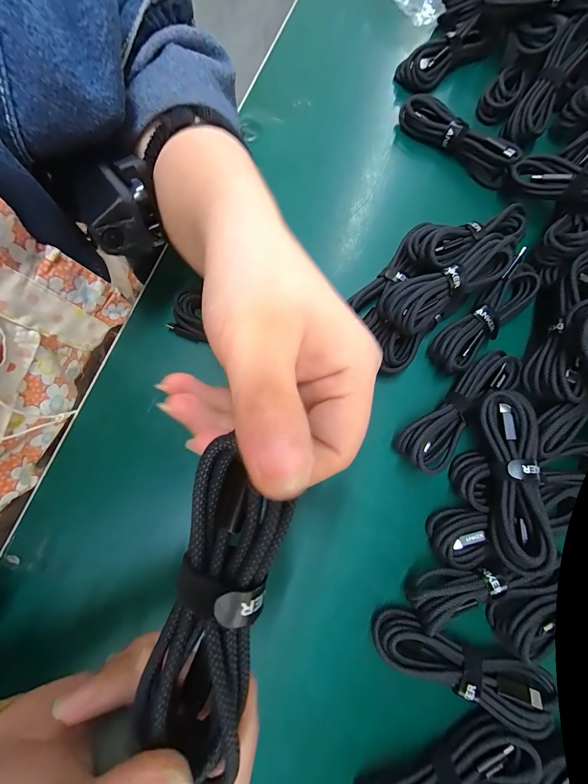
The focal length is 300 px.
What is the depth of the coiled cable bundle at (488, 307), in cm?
22.9
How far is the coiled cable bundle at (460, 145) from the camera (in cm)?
27.0
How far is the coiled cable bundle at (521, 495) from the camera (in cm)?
19.7
